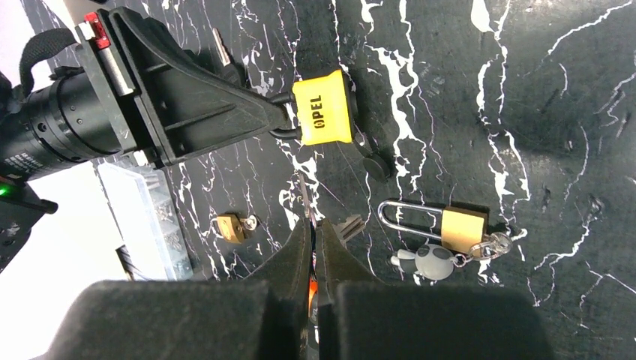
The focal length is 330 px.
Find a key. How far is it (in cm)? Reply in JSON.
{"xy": [235, 73], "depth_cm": 29.9}
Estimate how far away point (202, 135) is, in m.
0.22
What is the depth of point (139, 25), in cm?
19.6
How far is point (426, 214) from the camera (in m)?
0.24
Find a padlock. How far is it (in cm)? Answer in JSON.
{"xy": [464, 223], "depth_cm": 21.0}
